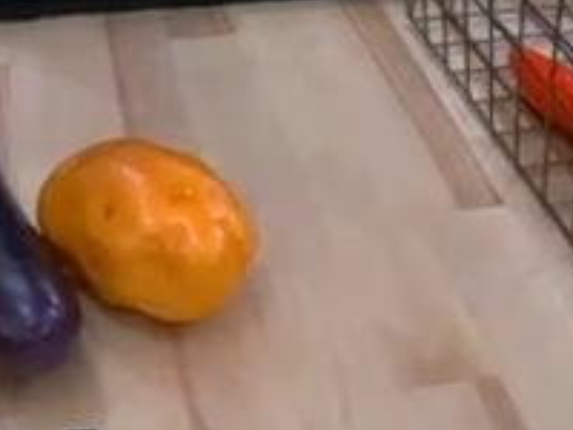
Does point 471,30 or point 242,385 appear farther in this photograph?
point 471,30

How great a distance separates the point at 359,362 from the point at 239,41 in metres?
0.244

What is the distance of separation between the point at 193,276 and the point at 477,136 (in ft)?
0.662

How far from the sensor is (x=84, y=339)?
1.198 feet

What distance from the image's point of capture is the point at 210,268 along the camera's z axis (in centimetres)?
34.4

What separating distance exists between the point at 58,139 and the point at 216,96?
3.38 inches

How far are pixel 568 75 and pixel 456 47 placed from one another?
0.306 feet

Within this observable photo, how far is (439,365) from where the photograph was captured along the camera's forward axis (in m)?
0.363

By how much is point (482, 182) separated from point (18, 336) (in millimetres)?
236

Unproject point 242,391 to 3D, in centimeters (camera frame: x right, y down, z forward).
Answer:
(-1.7, 6.7, 34.8)

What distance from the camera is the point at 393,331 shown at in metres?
0.376

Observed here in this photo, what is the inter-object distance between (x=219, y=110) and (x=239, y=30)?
0.265 feet

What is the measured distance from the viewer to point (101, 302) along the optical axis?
380 mm

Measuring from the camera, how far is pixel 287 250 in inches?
16.11

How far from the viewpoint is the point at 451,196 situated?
444 millimetres

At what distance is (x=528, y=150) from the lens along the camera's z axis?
47.5cm

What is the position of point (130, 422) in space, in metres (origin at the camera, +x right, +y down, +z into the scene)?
(-0.057, 0.076, 0.335)

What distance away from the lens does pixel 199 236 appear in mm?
343

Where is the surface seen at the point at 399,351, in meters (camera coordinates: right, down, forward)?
(0.045, 0.055, 0.367)
